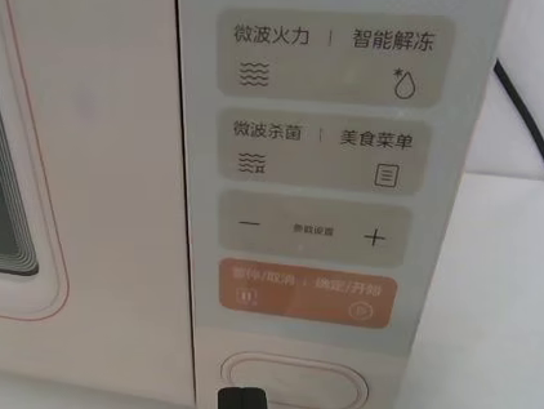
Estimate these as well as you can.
The range from the camera to the button near x=294, y=382 is 19 cm.
The depth of the orange key near x=304, y=292 is 17 cm.
When pixel x=404, y=325 and pixel x=44, y=78 are compared by camera distance, the farther is pixel x=404, y=325.
From the viewpoint of this photo, pixel x=204, y=40 is 13 cm away.
The range from the camera to pixel x=317, y=284 is 17 cm.
The 3D distance between the button near x=294, y=382 and the orange key near x=304, y=292 comes to 5 cm.
The actual distance between pixel x=137, y=271 and pixel x=13, y=187 is close to 5 cm.
Measured from the camera, pixel x=215, y=349 is 19 cm away.
